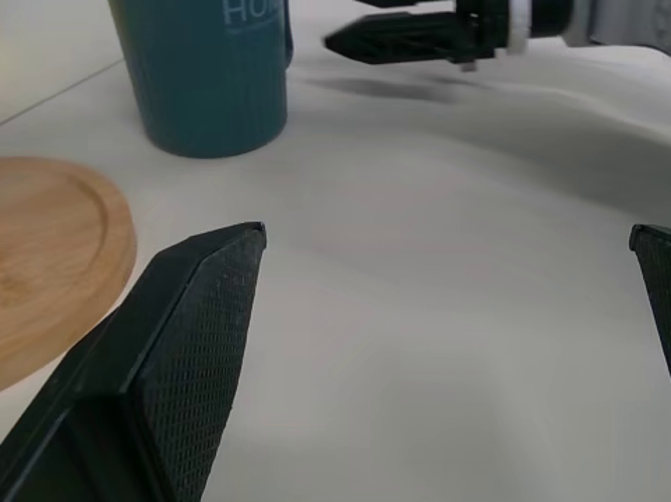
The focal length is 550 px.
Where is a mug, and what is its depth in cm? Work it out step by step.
Position in the image: (205, 34)
Edge pixels: (125, 55), (288, 7)
Apparent span = √((288 - 125)² + (55 - 7)²) = 170 px
Physical span ≈ 7.9 cm
Distance from the camera = focal length · physical span / apparent span = 550 · 7.9 / 170 = 25.6 cm
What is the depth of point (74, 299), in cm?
19.6
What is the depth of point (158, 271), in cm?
7.4
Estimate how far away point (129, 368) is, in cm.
5.9
